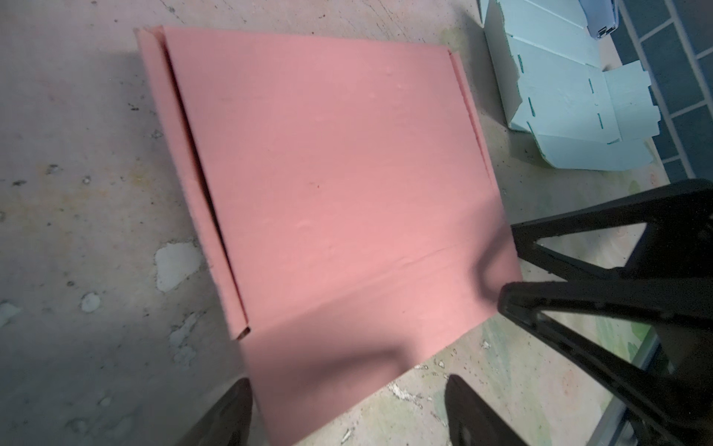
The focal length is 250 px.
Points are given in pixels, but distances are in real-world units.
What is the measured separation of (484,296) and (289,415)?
107 mm

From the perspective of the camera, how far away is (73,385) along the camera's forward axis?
0.311 feet

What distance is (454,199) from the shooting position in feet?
0.432

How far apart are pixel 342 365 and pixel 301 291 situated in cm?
3.1

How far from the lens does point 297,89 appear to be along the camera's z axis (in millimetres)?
105

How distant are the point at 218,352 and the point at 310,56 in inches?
5.16

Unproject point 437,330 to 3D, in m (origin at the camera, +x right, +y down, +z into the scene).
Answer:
(0.042, 0.038, 0.117)

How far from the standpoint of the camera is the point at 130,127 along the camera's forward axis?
0.380 feet

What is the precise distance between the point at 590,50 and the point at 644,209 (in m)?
0.366

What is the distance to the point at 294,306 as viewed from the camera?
9.0cm

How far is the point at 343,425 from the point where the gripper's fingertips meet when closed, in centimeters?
5.3

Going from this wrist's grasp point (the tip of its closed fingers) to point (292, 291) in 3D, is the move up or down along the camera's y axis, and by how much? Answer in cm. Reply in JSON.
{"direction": "up", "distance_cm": 3.4}

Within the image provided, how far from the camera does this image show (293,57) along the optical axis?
10.7 cm

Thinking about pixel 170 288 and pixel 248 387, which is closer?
pixel 248 387

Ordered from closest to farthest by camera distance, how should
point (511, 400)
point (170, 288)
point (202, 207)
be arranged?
point (202, 207) → point (170, 288) → point (511, 400)

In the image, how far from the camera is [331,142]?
107 mm

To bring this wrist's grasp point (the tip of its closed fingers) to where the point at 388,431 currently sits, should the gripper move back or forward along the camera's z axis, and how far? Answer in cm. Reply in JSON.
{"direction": "forward", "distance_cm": 4.7}

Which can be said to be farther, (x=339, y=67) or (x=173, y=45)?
(x=339, y=67)

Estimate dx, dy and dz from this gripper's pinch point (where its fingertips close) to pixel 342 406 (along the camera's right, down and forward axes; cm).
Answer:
(-0.1, 0.6, 0.0)

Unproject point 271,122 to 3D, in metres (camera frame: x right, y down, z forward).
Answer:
(-0.030, -0.044, 0.098)

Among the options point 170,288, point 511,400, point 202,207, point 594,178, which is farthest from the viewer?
point 594,178

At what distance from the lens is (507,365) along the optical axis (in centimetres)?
18.6

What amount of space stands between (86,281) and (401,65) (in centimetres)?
17.2

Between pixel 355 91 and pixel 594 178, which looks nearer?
pixel 355 91

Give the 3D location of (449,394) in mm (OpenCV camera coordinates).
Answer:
(36, 49, 87)

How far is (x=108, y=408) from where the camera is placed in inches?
3.84

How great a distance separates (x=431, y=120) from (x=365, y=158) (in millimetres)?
50
